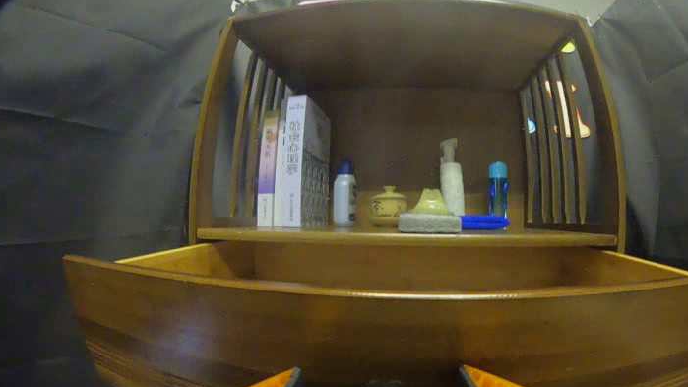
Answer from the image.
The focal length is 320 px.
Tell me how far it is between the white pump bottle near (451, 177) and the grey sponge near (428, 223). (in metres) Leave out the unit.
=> 0.273
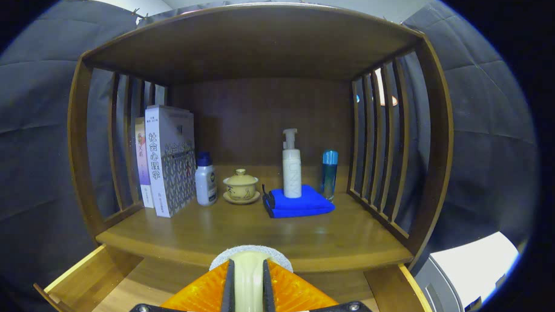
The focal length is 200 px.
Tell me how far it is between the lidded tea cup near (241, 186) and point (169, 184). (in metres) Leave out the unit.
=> 0.154
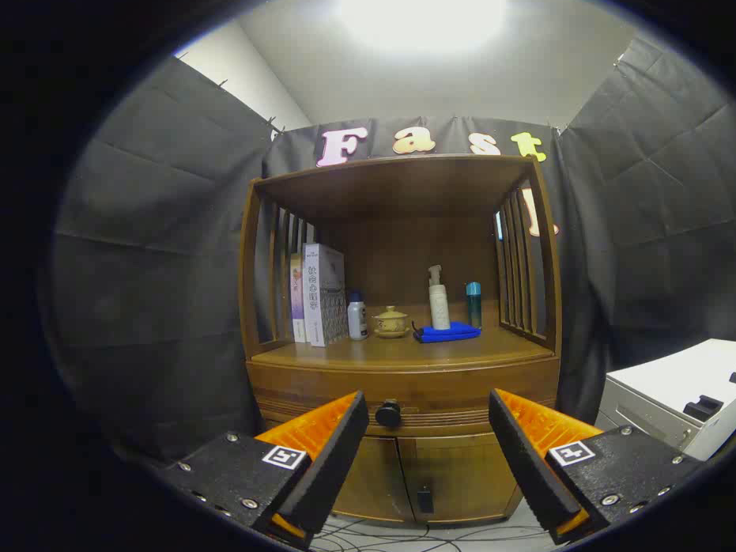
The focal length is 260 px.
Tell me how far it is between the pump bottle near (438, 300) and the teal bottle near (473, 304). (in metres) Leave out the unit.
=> 0.088
